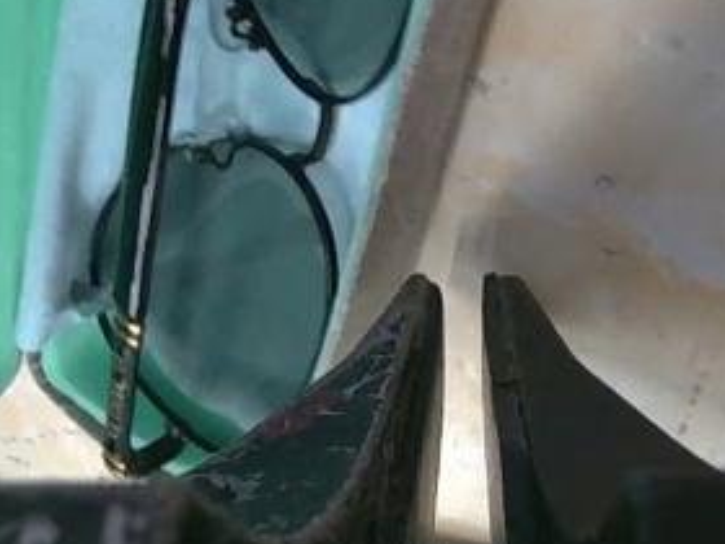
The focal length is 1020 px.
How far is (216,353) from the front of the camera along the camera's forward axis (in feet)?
0.588

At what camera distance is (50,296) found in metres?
0.182

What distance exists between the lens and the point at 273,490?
3.04 inches

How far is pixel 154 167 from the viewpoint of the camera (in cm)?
14.1

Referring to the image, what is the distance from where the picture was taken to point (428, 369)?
0.430 ft

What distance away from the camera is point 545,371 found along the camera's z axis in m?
0.105

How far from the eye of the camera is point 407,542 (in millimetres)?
100

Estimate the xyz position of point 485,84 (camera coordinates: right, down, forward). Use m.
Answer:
(0.017, -0.026, 0.138)

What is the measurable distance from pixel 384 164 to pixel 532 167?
0.021 metres

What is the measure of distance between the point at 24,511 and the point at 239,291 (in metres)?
0.134

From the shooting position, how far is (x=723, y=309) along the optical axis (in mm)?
131

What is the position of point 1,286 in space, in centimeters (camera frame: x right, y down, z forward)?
(-6.2, 0.2, 18.5)

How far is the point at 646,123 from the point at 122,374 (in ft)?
0.286

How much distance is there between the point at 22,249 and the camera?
0.183 meters

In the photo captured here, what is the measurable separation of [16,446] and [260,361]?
127mm

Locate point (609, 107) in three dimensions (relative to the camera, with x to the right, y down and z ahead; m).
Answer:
(0.032, -0.021, 0.128)

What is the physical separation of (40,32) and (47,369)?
6.6 centimetres
